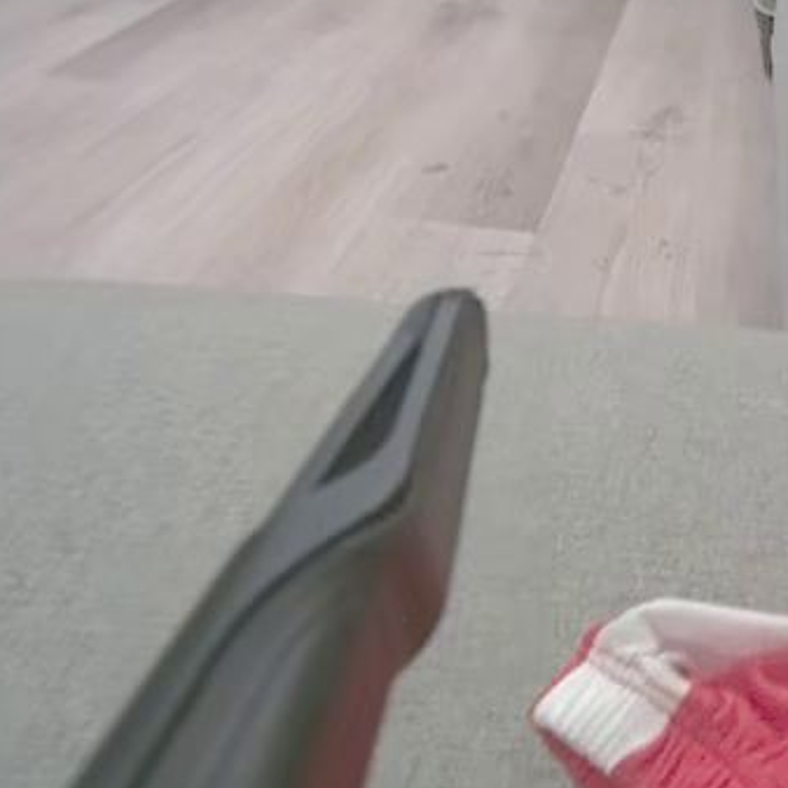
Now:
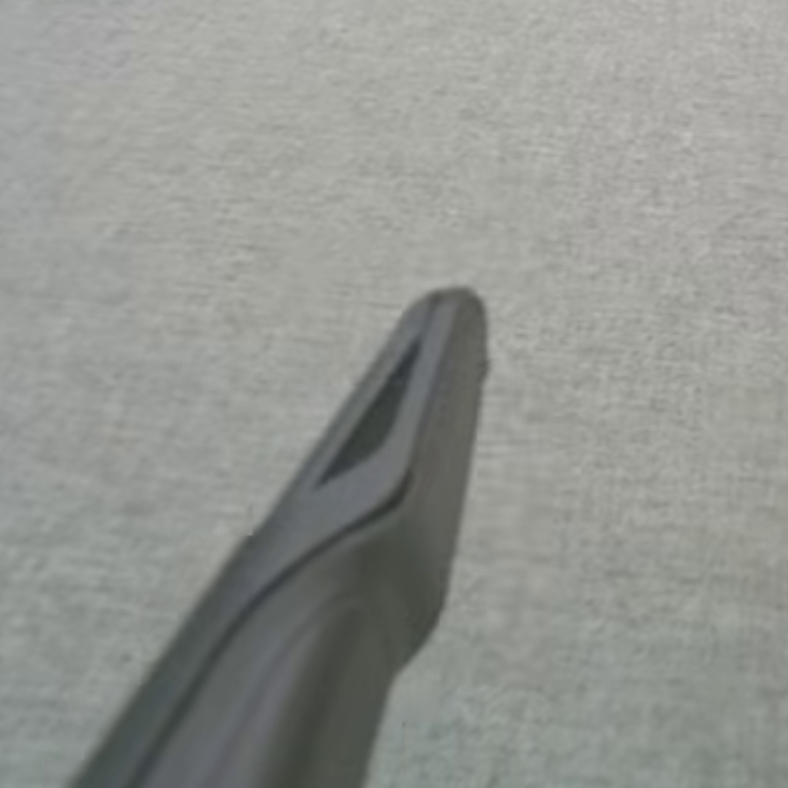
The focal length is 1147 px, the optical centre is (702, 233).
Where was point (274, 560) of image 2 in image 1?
on the gripper
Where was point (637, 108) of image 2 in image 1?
out of view
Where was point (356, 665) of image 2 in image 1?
on the gripper
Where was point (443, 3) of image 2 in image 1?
hidden
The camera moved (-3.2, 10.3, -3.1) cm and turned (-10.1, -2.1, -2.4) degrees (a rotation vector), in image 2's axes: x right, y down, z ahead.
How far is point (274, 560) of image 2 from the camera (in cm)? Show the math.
In image 1: it moves with the camera, so can't triangulate
Estimated depth ≈ 7.4 cm
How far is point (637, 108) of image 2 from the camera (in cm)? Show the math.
In image 1: out of view, so can't triangulate
Estimated depth ≈ 25.9 cm
